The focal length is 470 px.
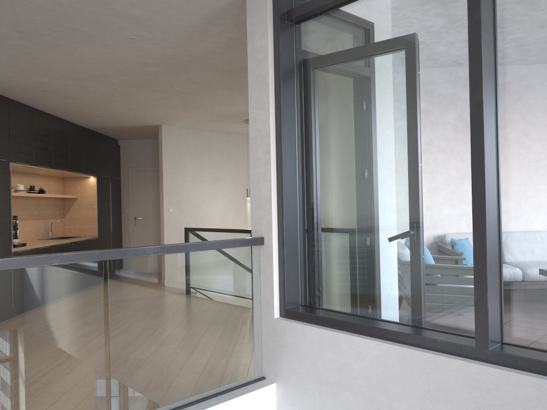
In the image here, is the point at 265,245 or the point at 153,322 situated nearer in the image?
the point at 153,322

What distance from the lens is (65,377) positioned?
2167 mm

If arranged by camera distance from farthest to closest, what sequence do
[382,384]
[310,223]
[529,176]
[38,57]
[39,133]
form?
[39,133], [38,57], [310,223], [382,384], [529,176]

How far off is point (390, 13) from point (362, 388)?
196cm

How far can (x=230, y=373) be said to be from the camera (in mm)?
2815

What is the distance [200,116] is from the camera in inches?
286

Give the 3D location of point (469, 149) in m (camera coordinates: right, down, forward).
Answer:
(0.91, -0.26, 2.20)

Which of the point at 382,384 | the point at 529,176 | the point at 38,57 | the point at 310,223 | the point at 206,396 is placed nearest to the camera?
the point at 529,176

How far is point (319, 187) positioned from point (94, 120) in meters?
5.62

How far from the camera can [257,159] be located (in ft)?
9.91

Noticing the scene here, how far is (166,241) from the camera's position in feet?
26.2

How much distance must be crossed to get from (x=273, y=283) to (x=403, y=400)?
102cm

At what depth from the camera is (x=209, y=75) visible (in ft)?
16.5

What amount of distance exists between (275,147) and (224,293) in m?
0.95

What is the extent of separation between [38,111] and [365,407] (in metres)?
6.00

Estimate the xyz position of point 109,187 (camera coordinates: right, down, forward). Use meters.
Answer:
(-3.09, -0.34, 8.93)

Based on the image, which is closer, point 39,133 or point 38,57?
point 38,57

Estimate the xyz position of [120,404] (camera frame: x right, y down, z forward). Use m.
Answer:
(-0.76, 0.99, 2.34)

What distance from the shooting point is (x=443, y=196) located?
2.30 meters

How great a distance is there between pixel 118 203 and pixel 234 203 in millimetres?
2373

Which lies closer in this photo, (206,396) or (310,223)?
(206,396)

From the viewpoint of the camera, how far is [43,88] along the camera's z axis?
5.41 metres

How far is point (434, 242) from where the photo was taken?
7.65ft
